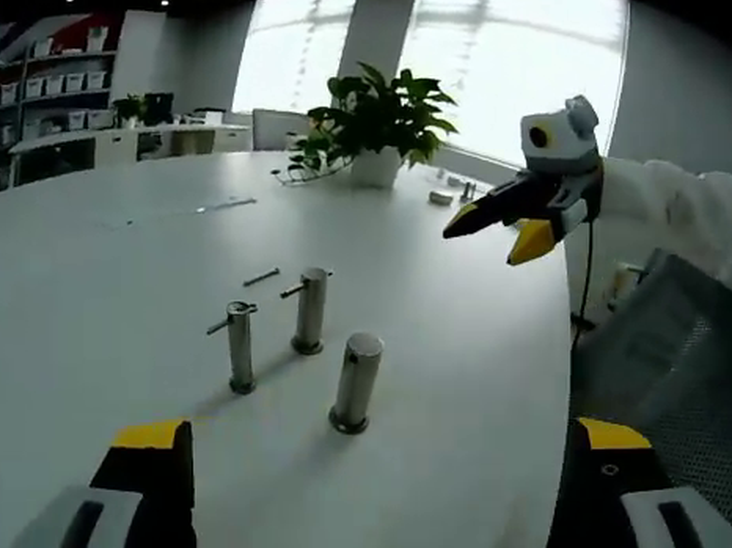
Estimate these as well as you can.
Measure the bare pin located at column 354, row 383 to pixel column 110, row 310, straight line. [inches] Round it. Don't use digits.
nine inches
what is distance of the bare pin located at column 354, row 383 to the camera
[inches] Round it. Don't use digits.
seven inches
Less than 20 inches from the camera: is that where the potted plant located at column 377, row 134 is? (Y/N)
N
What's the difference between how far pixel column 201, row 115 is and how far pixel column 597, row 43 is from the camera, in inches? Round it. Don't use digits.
sixty-two inches
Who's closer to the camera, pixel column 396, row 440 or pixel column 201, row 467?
pixel column 201, row 467
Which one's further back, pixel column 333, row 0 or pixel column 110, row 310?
pixel column 333, row 0
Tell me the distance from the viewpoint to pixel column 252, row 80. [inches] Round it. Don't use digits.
one hundred thirty-four inches
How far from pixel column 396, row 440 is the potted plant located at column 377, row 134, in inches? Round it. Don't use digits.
thirty inches
